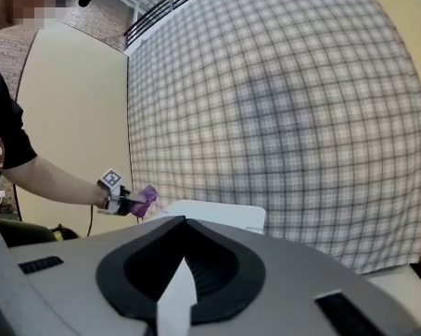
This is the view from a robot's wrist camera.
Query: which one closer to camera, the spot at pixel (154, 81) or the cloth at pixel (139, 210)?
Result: The cloth at pixel (139, 210)
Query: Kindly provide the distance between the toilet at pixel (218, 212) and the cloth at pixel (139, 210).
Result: Approximately 29.8cm
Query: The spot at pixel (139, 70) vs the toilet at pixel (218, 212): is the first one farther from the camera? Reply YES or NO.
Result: YES
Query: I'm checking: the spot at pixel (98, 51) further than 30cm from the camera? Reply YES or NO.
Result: YES
